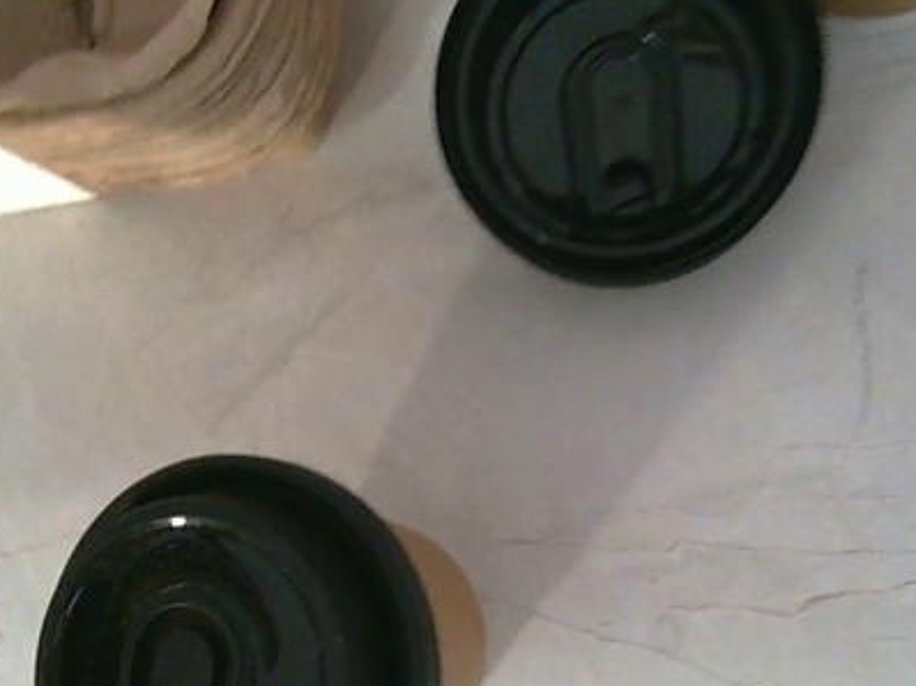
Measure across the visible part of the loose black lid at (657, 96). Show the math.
Real size ≈ 9.0 cm
Edge pixels: (436, 96), (822, 96)
Apparent size = 822 - 436 = 386 px
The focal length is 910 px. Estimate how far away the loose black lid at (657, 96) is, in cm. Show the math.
Depth = focal length × real size / apparent size = 910 × 9.0 / 386 = 21.2 cm
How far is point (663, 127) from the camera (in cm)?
22.6
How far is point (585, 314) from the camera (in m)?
0.26
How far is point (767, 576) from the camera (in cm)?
23.1
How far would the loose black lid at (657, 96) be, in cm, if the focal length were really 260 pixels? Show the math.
Depth = focal length × real size / apparent size = 260 × 9.0 / 386 = 6.1 cm
